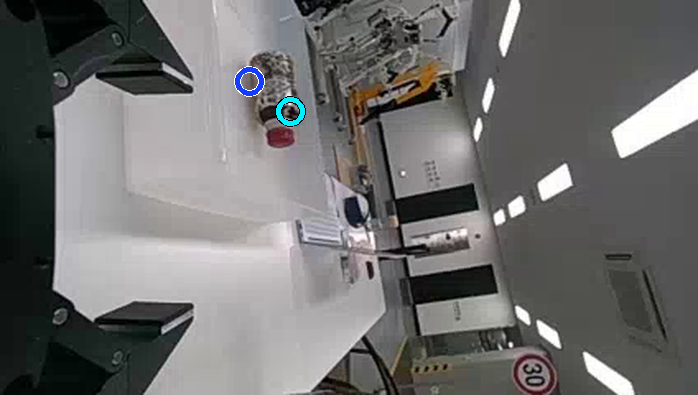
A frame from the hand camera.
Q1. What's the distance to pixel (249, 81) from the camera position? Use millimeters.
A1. 503

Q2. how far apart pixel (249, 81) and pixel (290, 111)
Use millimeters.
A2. 85

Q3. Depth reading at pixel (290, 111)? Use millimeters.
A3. 475

